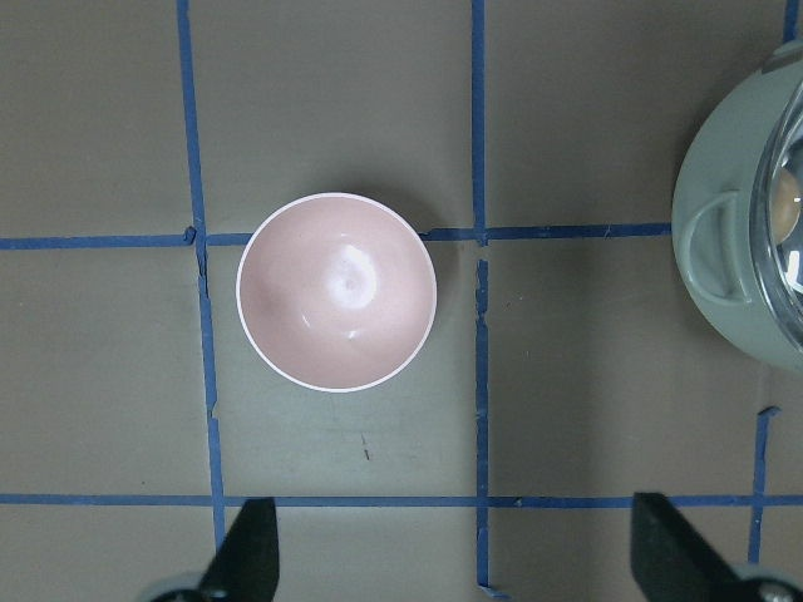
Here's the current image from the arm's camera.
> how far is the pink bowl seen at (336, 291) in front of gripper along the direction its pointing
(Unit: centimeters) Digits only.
33.3
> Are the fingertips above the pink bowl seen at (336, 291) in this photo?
no
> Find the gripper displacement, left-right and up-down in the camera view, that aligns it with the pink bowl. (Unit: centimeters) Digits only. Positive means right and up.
-7.0, +3.2
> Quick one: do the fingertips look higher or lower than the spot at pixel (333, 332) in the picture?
lower
